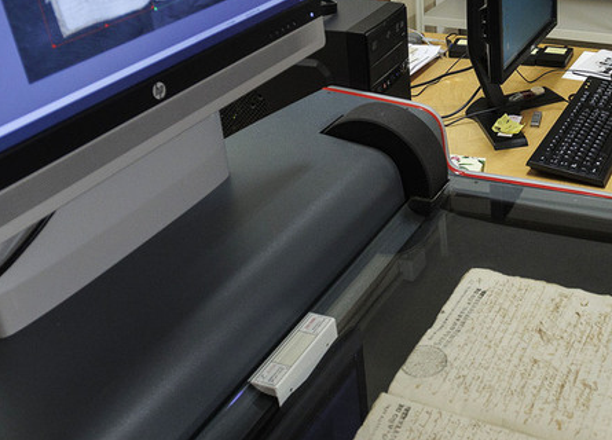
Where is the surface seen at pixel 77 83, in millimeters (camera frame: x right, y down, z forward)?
(-146, -91, 525)

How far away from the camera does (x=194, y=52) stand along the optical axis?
610 millimetres

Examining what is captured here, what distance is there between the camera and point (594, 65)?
1747 millimetres

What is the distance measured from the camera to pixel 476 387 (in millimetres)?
598

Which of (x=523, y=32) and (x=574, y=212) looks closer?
(x=574, y=212)

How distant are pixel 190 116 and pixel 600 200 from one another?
448 mm

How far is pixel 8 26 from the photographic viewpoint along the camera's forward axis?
1.56ft

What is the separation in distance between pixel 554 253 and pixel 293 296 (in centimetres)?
28

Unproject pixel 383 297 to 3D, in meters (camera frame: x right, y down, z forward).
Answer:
(0.07, 0.07, 0.71)

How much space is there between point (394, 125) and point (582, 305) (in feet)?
0.91

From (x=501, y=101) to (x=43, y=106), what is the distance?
1.18 meters

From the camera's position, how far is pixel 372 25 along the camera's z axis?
4.50ft

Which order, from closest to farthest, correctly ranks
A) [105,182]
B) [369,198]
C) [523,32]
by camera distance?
[105,182], [369,198], [523,32]

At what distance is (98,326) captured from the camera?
576 millimetres

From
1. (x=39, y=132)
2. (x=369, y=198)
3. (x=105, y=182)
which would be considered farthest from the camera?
(x=369, y=198)

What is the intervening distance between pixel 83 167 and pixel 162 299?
0.12m

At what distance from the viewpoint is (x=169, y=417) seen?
0.53m

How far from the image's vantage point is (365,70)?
138 centimetres

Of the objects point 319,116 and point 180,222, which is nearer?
point 180,222

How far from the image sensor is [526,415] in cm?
56

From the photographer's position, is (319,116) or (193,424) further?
(319,116)

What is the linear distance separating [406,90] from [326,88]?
2.14ft

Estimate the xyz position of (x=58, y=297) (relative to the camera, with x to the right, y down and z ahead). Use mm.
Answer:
(-174, 55, 591)
